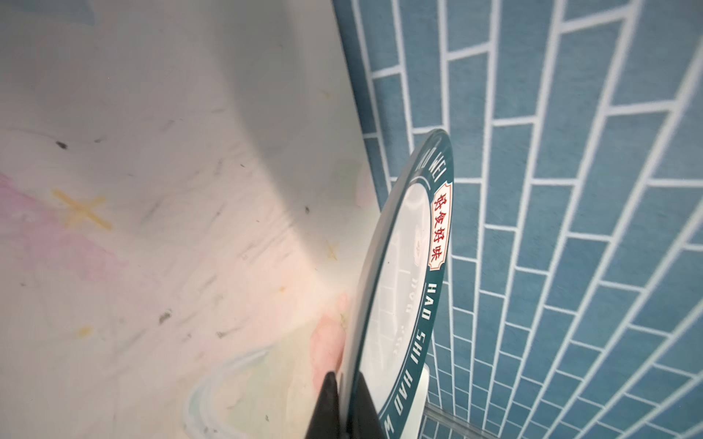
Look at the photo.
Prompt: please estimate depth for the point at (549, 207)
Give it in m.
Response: Its depth is about 0.267 metres.

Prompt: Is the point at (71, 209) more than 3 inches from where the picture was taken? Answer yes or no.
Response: yes

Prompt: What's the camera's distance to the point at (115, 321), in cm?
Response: The camera is 12.8 centimetres from the point at (115, 321).

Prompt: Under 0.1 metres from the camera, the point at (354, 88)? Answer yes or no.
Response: no

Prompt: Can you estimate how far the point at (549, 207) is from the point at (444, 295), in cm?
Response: Around 22.2 centimetres, point to point.

